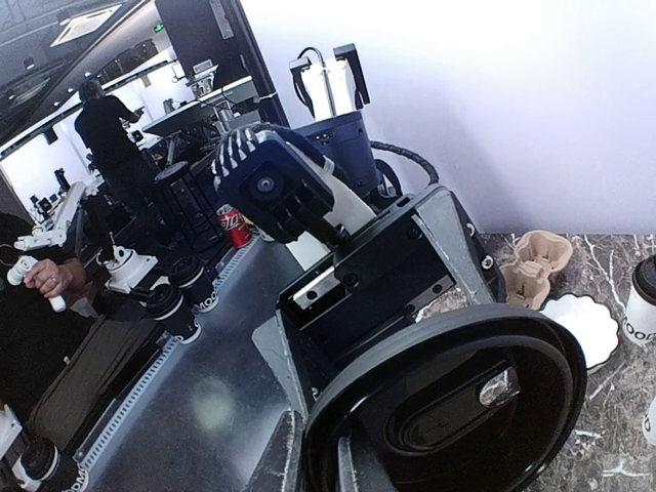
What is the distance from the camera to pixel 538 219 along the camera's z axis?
0.665m

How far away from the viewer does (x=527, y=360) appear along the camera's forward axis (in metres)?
0.104

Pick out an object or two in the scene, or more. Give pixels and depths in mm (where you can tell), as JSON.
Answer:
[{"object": "lidded cup", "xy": [641, 309]}, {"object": "cardboard carrier", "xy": [538, 267], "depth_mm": 516}, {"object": "lid", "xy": [451, 411], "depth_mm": 112}]

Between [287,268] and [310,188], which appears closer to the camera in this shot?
[310,188]

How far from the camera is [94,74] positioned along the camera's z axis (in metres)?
3.086

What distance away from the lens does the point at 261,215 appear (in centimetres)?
16.2

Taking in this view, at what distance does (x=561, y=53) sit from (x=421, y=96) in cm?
28.7

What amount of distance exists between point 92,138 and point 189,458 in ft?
8.699

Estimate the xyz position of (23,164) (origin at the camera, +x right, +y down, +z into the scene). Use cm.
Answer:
(-259.5, -71.9, 227.0)

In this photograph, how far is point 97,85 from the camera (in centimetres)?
238.2

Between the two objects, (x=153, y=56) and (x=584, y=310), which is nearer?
(x=584, y=310)

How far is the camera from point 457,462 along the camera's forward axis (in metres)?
0.126

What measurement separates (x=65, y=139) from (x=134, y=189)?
97.2cm

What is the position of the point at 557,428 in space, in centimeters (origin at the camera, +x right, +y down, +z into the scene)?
(9.2, 7.0, 10.1)

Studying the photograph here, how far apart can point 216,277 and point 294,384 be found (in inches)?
30.59

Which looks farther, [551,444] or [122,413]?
[122,413]

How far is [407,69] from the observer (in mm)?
601

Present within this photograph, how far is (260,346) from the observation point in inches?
6.82
